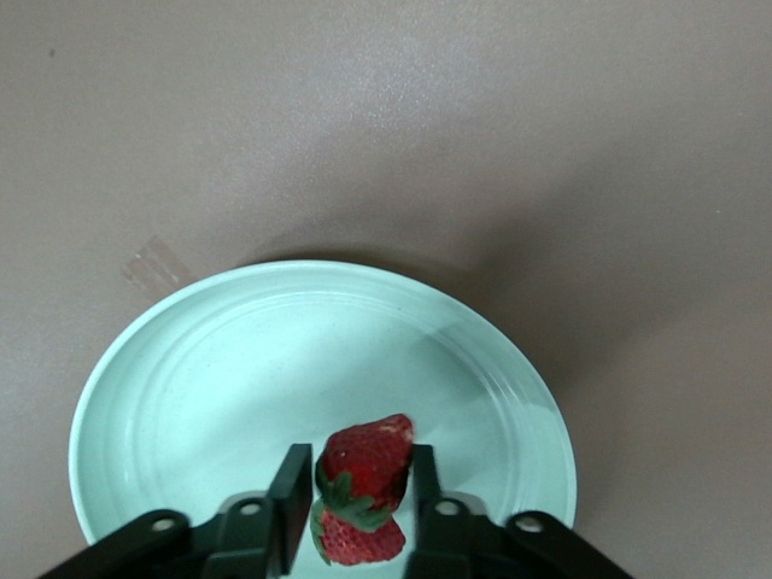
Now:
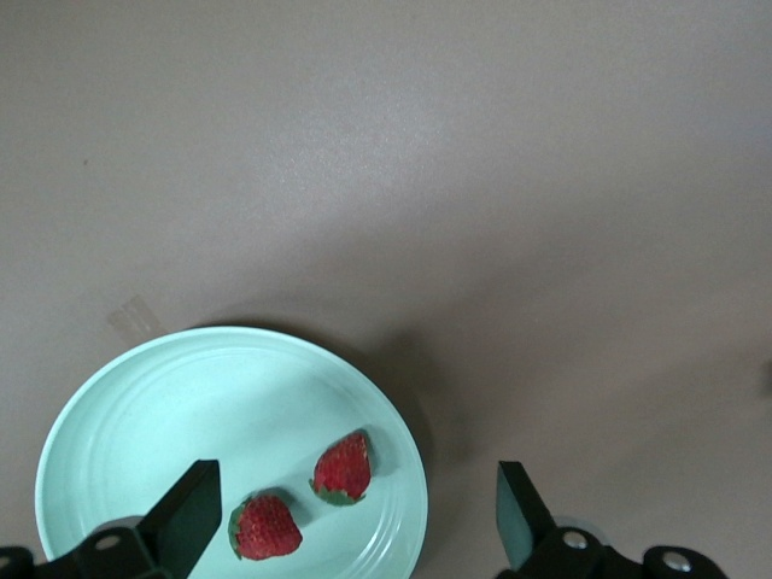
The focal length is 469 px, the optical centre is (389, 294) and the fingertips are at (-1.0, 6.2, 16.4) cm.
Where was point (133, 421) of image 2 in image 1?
[176, 400]
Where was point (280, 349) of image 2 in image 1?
[351, 288]
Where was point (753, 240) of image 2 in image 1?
out of view
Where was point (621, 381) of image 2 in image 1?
out of view
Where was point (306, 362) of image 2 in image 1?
[387, 303]
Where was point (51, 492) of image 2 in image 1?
[92, 491]
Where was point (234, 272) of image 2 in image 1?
[276, 186]
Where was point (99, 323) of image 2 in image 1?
[114, 279]
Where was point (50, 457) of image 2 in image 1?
[80, 450]
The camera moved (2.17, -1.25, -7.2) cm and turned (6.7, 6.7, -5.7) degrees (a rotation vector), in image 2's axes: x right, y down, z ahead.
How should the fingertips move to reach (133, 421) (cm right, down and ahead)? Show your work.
In image 1: (176, 400)
Lens distortion: small
Without the rotation = (176, 400) rotated by (-6.7, -6.7, 5.7) degrees = (84, 442)
Parallax in x = 84 - 133 = -49 px
Pixels from centre = 84 - 389 = -305 px
Depth = (focal length * move right - pixels from centre * move ahead) / parallax = (469 * 2.17 - (-305) * (-7.2)) / (-49) = (1017.73 - 2196) / (-49) = -1178.27 / (-49) = 24.0 cm
Right of the camera: about -13.2 cm
Down from the camera: about 6.6 cm
Offset = (right, down, depth) - fingertips = (-13.2, 6.6, 24.0) - (-1.0, 6.2, 16.4) = (-12.2, 0.4, 7.6) cm
If I closed now, would that point be between the fingertips? no
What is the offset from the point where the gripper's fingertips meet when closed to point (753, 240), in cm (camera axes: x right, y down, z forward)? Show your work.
In image 1: out of view, so can't triangulate
Estimated depth: about 25.4 cm
Right of the camera: about 19.9 cm
Down from the camera: about -3.0 cm
Offset = (right, down, depth) - fingertips = (19.9, -3.0, 25.4) - (-1.0, 6.2, 16.4) = (20.9, -9.2, 9.0) cm
If I closed now, would that point be between the fingertips? no
